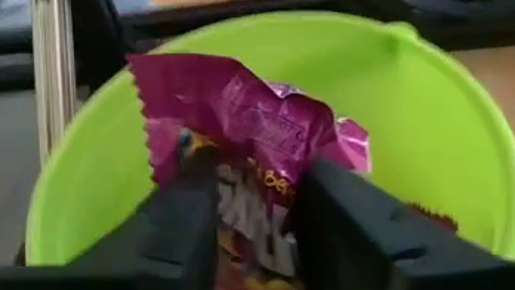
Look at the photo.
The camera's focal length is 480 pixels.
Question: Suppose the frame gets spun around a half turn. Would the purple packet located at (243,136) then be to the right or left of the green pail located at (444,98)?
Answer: right

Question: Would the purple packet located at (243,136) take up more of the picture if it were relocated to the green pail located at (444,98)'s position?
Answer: no

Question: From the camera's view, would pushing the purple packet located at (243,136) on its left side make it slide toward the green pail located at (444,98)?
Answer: yes

